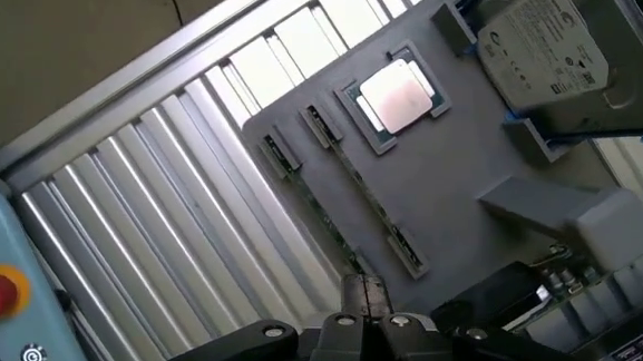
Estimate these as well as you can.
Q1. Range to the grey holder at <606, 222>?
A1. I'd estimate 18.5 centimeters.

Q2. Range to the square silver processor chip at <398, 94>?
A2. I'd estimate 30.6 centimeters.

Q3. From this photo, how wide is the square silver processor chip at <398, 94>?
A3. About 4.9 centimeters across.

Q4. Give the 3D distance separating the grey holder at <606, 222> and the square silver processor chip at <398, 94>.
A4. 15.7 centimeters

